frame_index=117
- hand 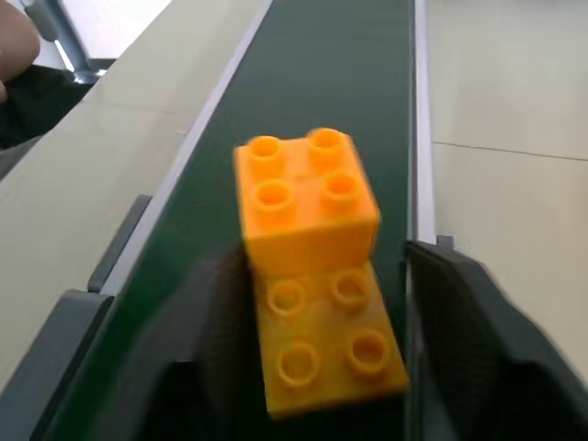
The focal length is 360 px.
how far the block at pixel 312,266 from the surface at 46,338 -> 7.0 centimetres
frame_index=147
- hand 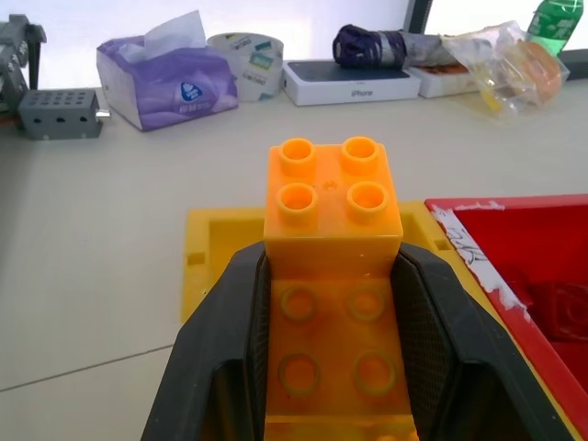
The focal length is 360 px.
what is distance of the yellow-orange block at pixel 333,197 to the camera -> 9.1 centimetres
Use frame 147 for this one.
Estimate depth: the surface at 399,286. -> 8.9 centimetres
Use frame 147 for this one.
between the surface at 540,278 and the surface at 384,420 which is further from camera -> the surface at 540,278
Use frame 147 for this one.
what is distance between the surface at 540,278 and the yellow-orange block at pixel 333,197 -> 20.6 centimetres
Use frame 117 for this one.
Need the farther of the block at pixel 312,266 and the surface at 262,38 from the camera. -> the surface at 262,38
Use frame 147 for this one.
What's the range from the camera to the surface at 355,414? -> 7.8 centimetres
